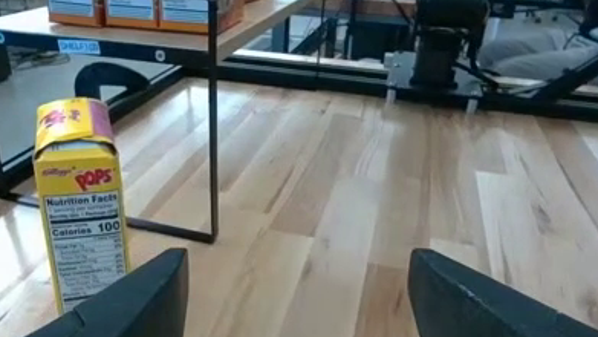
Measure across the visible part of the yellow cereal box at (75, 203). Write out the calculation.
Real span: about 3.9 cm
Opposite edges: (42, 209), (122, 196)
Apparent span = sqrt((122 - 42)^2 + (209 - 196)^2) = 81 px
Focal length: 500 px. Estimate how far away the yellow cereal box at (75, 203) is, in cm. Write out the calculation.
Distance from the camera = focal length * real span / apparent span = 500 * 3.9 / 81 = 24.1 cm
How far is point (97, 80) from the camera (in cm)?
65.7
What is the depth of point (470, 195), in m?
0.46
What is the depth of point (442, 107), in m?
0.68
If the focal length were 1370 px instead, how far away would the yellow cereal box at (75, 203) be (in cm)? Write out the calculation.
Distance from the camera = focal length * real span / apparent span = 1370 * 3.9 / 81 = 66.0 cm
